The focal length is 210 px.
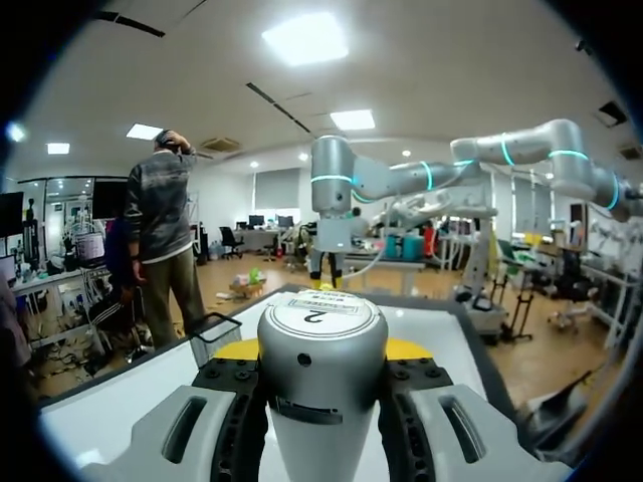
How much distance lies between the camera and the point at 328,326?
0.071 meters

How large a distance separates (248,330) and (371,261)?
3.782 feet

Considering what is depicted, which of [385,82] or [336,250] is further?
[385,82]

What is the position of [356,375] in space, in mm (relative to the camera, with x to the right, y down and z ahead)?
(10, 45, 65)

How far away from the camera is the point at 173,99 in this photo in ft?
5.409

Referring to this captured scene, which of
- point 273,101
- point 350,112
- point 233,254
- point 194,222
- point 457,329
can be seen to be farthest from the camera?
point 233,254

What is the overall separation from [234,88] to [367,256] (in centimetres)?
242.7

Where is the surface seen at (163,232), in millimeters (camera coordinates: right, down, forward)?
(-900, -90, 918)

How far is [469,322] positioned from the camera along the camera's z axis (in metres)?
0.477

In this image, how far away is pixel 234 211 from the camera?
550.6 cm

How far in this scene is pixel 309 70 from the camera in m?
1.658

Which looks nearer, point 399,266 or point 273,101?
point 399,266

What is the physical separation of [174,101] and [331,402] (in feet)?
10.545

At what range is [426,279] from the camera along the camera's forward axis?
3460mm

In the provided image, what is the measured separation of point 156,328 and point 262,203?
16.549 feet

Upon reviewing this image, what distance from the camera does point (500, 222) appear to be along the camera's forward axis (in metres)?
3.482

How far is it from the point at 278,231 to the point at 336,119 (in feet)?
10.225

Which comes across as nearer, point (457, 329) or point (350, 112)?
point (457, 329)

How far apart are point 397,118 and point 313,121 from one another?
1.319 m

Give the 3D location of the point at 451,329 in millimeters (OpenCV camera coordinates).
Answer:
(324, 211, 456)

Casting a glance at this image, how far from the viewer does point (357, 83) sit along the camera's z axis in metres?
1.900

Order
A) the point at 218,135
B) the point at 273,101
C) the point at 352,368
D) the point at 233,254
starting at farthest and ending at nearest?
the point at 233,254 > the point at 218,135 > the point at 273,101 > the point at 352,368

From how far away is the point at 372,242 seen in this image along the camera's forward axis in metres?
1.838
